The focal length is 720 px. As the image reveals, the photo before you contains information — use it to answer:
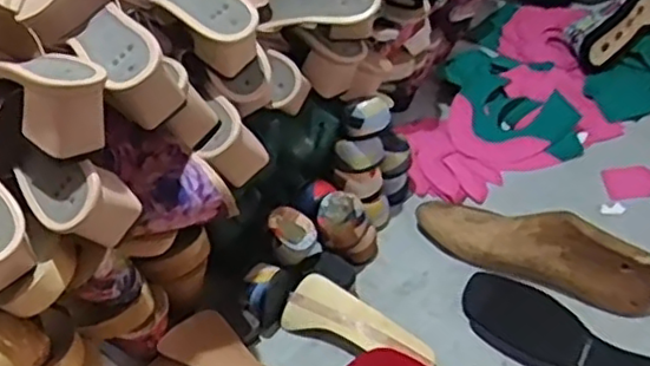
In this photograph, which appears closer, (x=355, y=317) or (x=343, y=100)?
(x=355, y=317)

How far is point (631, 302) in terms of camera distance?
775 millimetres

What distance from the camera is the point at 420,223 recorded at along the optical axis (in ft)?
2.82

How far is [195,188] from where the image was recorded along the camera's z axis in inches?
23.59

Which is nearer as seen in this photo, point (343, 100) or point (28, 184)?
point (28, 184)

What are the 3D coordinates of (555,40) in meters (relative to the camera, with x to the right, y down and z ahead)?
(0.344, -0.218, 1.166)

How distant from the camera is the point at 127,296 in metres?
0.61

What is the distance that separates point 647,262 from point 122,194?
1.707ft

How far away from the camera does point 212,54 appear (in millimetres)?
669

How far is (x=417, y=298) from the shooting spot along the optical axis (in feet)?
2.59

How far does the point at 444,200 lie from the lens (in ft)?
2.96

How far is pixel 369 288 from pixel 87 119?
410 millimetres

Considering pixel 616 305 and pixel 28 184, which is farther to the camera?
pixel 616 305

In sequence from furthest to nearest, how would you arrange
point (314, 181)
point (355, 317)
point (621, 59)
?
point (621, 59), point (314, 181), point (355, 317)

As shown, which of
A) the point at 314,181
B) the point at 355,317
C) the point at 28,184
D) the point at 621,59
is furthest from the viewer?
the point at 621,59

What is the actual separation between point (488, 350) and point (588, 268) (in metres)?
0.13

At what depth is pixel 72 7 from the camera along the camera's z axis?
25.26 inches

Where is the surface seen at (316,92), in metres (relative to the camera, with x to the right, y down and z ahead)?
(-0.012, -0.101, 0.809)

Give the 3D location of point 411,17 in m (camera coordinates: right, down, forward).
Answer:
(0.101, -0.203, 0.907)

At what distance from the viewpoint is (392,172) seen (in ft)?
2.87

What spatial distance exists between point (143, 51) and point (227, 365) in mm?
318

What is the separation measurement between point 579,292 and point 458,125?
0.29m

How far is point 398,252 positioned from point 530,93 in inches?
13.29
